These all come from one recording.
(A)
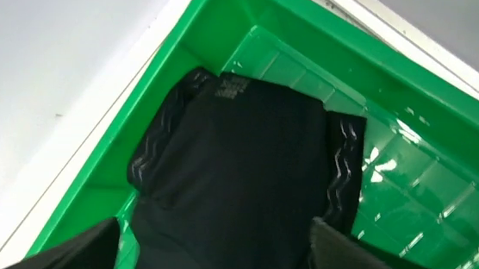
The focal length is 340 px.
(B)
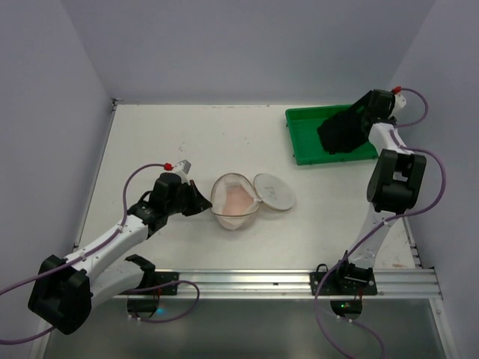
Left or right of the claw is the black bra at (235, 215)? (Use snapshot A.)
right
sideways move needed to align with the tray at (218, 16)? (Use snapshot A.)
right by 0.3 cm
